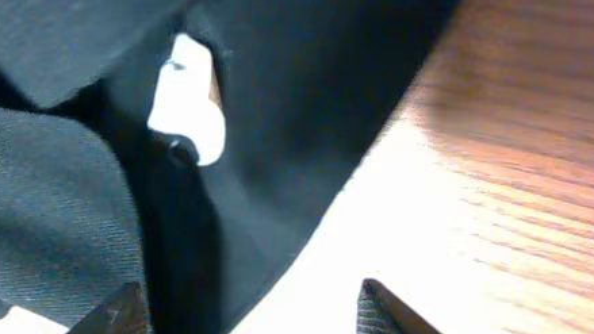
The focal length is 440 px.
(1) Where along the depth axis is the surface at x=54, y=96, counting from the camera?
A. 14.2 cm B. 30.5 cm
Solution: A.
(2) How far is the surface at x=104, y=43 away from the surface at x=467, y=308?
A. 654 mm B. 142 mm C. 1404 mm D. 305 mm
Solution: B.
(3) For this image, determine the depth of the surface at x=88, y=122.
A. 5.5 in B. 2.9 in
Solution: A.
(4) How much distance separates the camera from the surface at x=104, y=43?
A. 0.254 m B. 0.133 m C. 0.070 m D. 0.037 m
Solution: B.
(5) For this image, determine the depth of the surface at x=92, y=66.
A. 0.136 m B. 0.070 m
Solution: A.
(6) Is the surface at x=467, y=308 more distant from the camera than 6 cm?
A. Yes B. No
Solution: A.
